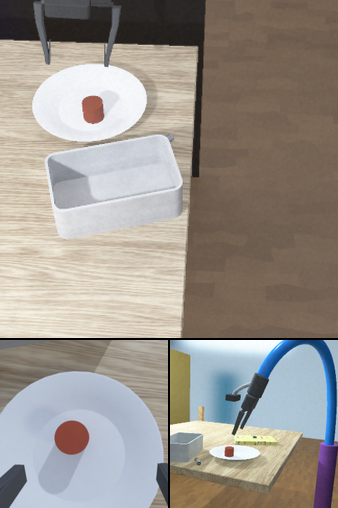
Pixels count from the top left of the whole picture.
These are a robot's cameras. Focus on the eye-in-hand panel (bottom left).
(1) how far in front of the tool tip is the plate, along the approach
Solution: 3.3 inches.
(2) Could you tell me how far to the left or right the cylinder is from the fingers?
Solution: 1.0 inches left.
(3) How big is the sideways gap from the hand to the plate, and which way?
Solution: 0.3 inches left.
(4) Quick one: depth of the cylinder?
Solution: 7.2 inches.
